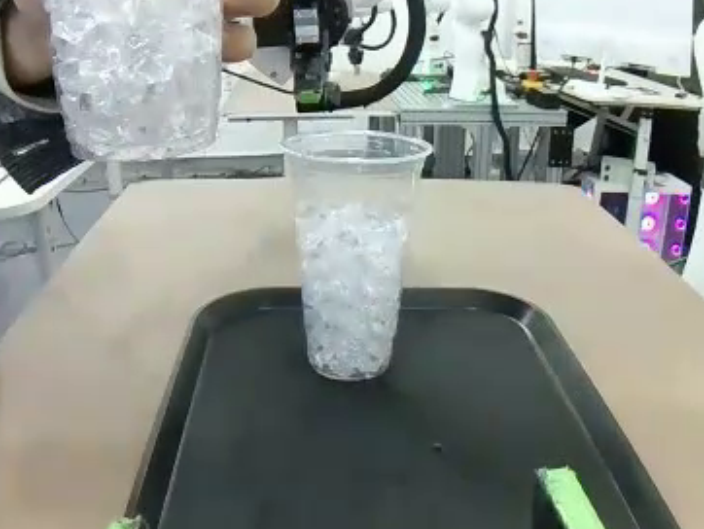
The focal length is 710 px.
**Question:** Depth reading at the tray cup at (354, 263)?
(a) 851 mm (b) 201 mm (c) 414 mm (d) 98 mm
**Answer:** (c)

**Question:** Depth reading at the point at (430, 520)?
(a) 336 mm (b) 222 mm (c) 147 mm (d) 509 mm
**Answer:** (a)

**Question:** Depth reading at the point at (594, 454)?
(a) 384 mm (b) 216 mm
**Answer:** (a)

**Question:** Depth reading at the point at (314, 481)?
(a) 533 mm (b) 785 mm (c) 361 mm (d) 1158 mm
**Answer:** (c)

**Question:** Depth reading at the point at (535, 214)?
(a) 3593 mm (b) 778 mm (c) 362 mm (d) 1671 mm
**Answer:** (b)

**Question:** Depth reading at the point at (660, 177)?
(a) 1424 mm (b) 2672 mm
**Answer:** (b)

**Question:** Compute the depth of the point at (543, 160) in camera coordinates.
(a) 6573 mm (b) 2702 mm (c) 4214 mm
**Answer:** (b)

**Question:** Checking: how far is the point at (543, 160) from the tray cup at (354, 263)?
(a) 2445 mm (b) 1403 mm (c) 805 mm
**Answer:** (a)

